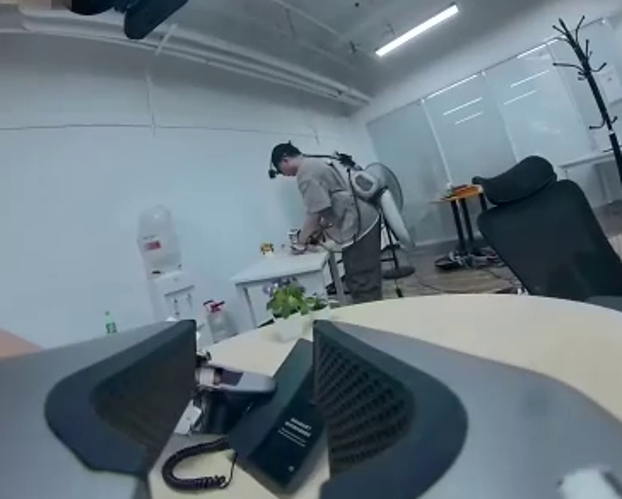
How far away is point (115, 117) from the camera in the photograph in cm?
154.9

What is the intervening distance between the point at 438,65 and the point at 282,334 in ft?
15.26

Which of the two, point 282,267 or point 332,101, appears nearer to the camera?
point 282,267

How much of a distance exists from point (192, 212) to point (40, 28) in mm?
1916

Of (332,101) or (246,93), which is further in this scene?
(332,101)

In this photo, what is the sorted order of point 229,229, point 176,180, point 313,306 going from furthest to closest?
1. point 229,229
2. point 176,180
3. point 313,306

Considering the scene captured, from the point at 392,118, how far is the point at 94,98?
436.1 centimetres

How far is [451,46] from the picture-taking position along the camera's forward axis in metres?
3.18

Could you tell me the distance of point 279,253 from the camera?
209.5 centimetres

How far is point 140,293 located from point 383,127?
4427mm

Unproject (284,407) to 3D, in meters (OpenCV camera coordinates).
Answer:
(-0.026, 0.199, 0.310)

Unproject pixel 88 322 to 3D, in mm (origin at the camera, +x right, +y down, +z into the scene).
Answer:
(-1516, 594, 1413)

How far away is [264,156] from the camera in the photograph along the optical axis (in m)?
2.78

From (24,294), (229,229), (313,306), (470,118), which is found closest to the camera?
(313,306)

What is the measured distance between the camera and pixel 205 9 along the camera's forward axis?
6.403 ft

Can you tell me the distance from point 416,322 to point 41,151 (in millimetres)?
2355

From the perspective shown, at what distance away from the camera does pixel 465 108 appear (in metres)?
3.43

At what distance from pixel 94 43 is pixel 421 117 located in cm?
456.3

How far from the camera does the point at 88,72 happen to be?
52.22 inches

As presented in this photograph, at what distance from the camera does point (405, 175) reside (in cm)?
430.4

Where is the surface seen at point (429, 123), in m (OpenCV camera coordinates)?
(2.001, -1.929, 3.815)

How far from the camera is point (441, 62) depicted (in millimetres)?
3362

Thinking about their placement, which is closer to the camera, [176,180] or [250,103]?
[176,180]
